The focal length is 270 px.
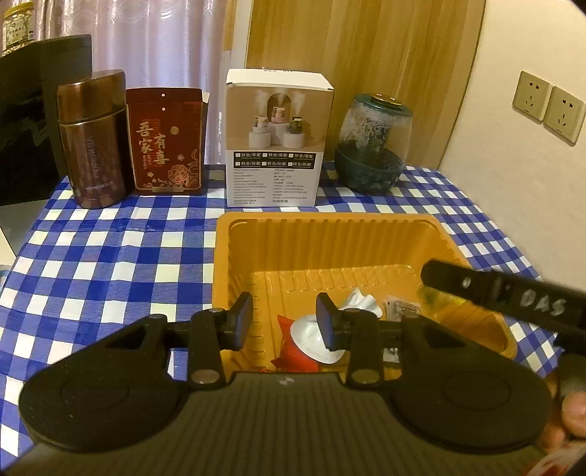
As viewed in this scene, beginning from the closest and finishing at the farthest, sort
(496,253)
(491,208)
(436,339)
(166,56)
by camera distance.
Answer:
(436,339) → (496,253) → (491,208) → (166,56)

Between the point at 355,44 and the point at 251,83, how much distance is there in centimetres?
25.0

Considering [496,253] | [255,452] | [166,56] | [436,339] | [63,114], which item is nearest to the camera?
[255,452]

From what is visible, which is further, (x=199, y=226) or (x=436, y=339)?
(x=199, y=226)

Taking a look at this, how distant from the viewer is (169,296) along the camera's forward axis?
0.264 meters

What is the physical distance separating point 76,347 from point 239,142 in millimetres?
306

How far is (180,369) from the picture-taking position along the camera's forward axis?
0.207 metres

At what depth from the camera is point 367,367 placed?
63 mm

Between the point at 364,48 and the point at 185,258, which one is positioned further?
the point at 364,48

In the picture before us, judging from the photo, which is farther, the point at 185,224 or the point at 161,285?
the point at 185,224

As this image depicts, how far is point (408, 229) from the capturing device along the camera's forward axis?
0.321 meters

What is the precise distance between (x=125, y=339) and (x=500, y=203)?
2.142ft

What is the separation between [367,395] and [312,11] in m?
0.492

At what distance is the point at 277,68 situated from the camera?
1.306 ft

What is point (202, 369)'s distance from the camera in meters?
0.062

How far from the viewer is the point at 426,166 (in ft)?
2.039

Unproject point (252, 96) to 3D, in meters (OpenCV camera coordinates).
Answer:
(-0.040, -0.162, 0.298)

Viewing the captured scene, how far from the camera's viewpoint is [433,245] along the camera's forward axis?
30.9 cm

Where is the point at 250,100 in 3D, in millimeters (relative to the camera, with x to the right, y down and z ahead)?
(-42, -157, 301)

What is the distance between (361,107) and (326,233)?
0.747 ft

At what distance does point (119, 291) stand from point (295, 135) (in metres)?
0.283

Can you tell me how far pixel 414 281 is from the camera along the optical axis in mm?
324

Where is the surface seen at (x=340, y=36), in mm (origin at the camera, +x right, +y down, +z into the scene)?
(94, -336, 378)
